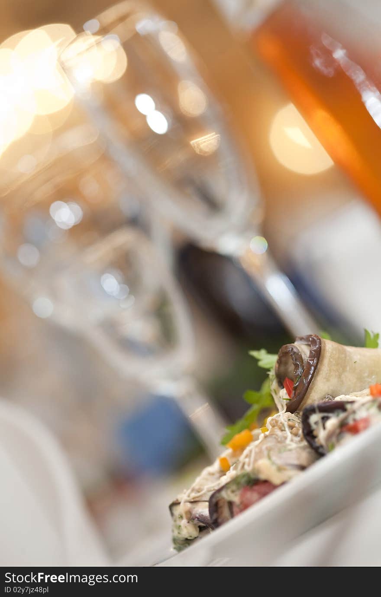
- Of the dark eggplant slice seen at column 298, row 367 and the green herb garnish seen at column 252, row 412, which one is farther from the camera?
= green herb garnish
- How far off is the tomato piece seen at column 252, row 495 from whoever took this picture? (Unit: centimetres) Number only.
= 30.2
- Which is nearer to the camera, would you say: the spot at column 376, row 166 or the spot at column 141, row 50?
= spot at column 376, row 166
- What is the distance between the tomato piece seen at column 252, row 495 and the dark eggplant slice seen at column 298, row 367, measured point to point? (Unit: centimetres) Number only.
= 5.4
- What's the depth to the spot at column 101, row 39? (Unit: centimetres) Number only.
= 49.8
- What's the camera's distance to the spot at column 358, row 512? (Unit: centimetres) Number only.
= 29.7
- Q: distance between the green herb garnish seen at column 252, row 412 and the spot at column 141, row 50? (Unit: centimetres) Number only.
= 23.3
